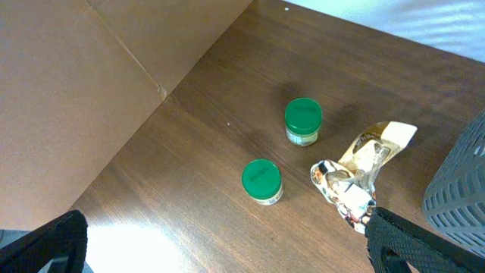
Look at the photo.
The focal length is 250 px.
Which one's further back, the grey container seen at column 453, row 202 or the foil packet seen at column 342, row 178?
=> the foil packet
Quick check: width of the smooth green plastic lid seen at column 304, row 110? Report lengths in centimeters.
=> 6.4 centimeters
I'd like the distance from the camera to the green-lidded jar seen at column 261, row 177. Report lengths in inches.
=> 16.3 inches
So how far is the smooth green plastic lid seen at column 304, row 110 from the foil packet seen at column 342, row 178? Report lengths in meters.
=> 0.135 meters
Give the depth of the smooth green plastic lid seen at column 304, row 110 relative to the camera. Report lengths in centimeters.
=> 44.7 centimeters
